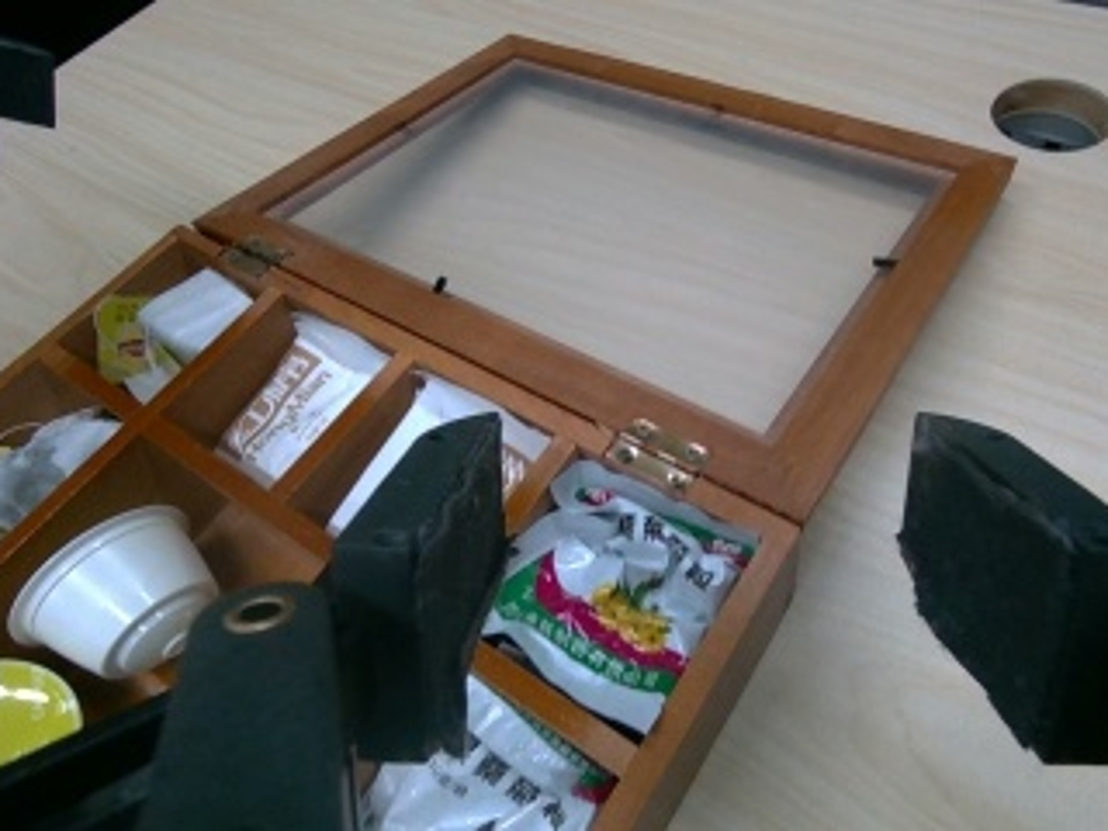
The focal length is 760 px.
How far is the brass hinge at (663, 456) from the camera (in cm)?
21.2
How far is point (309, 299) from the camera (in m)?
0.251
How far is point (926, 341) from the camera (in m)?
0.270
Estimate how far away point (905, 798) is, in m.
0.196
